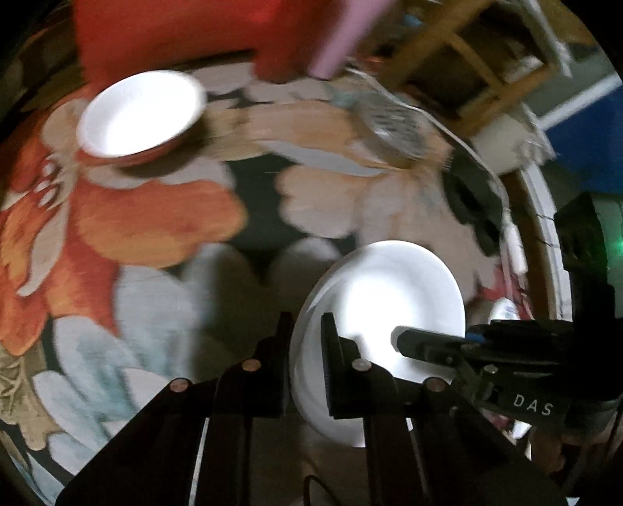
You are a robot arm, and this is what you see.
Out of point <122, 220> and point <445, 158>, which one is the farther away? Return JSON.
=> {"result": "point <445, 158>"}
Estimate, in the real 3D scene, the distance from point <420, 207> to point <126, 147>. (Unit: m) A rough figure will do. Return JSON.
=> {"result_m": 0.36}
Figure out the depth difference between point <420, 207> and the closer point <165, 236>
(Unit: m) A rough figure will do. Return JSON.
=> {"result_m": 0.15}
Out of point <126, 147> and point <507, 210>, which one is the farther away? Return JSON.
=> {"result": "point <507, 210>"}
Distance from point <165, 236> to point <122, 220> (m)? A rough figure will do. Return JSON.
=> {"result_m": 0.04}
